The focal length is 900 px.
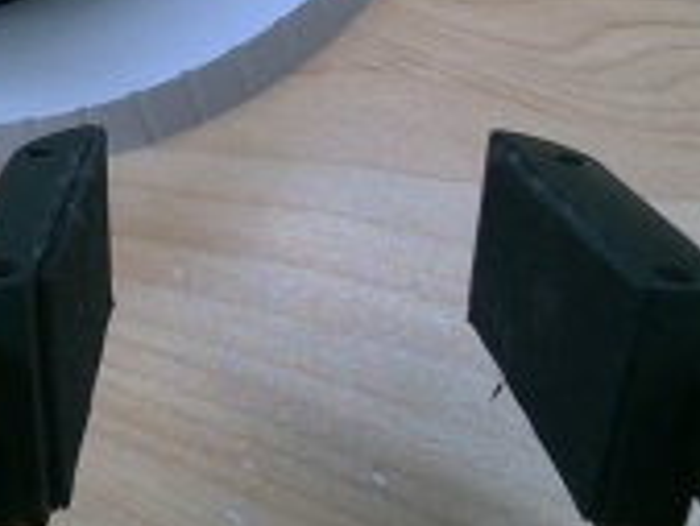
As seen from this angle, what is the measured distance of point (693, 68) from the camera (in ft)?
0.569

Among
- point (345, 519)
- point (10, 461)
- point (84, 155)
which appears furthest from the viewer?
point (345, 519)

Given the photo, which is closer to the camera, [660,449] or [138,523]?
[660,449]

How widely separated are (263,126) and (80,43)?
3.9cm

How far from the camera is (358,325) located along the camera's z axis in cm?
15.4

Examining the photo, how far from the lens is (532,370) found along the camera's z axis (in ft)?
0.321

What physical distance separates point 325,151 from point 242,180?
1.6cm

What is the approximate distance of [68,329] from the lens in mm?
82

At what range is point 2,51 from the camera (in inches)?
6.61

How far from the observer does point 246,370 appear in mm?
151

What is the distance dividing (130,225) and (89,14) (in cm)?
4.4

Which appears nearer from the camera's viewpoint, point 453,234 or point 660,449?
point 660,449

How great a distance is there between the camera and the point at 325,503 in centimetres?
14.1

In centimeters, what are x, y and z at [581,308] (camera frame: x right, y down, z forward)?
(2.1, 0.4, 8.7)

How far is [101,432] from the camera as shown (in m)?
0.147

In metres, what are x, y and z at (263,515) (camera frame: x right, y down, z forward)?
(-0.014, 0.038, 0.141)

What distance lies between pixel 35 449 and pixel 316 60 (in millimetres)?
119

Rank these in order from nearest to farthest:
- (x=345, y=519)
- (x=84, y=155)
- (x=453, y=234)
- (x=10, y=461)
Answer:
(x=10, y=461) < (x=84, y=155) < (x=345, y=519) < (x=453, y=234)

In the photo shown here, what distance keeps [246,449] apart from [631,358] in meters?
0.079

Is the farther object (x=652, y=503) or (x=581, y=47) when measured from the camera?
(x=581, y=47)

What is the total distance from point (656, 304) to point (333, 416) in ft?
0.253

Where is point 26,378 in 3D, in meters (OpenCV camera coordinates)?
(-0.027, 0.010, 0.074)

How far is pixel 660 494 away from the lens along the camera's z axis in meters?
0.086
